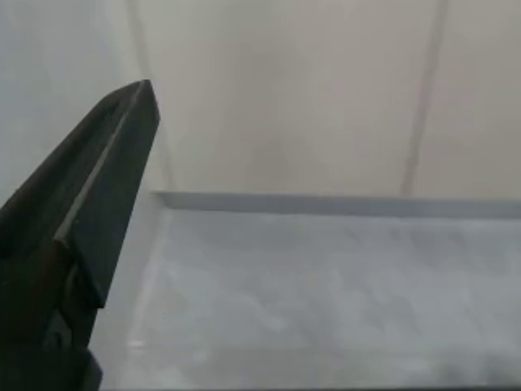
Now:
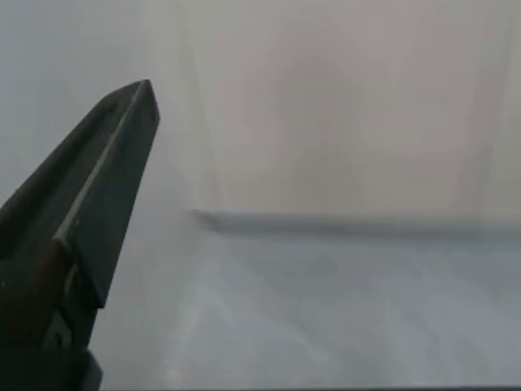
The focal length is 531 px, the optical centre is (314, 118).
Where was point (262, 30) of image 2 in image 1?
[216, 26]
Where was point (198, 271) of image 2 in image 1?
[155, 248]
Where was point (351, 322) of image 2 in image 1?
[299, 288]
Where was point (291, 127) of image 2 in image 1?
[243, 114]
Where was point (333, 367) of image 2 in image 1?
[284, 330]
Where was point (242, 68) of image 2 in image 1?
[196, 61]
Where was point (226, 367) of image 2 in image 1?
[186, 335]
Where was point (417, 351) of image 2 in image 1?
[359, 311]
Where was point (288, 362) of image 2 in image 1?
[243, 327]
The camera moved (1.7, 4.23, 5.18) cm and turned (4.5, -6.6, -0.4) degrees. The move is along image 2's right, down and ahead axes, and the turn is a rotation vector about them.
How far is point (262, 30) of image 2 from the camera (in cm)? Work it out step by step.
In image 1: (216, 26)
Lens distortion: small
With the camera's turn undone = (216, 26) rotated by (-4.5, 6.6, 0.4) degrees = (279, 69)
Parallax in y = 69 - 30 = 39 px
Pixels from centre = 69 - 118 = -49 px
Depth = (focal length * move down - pixels from centre * move ahead) / parallax = (531 * 4.23 - (-49) * 5.18) / 39 = (2246.13 - (-253.82)) / 39 = 2499.95 / 39 = 64.1 cm
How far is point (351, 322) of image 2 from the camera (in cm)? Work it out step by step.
In image 1: (299, 288)
Lens distortion: small
With the camera's turn undone = (299, 288) rotated by (-4.5, 6.6, 0.4) degrees = (359, 336)
Parallax in y = 336 - 322 = 14 px
Pixels from centre = 336 - 118 = 218 px
Depth = (focal length * move down - pixels from centre * move ahead) / parallax = (531 * 4.23 - 218 * 5.18) / 14 = (2246.13 - 1129.24) / 14 = 1116.89 / 14 = 79.8 cm
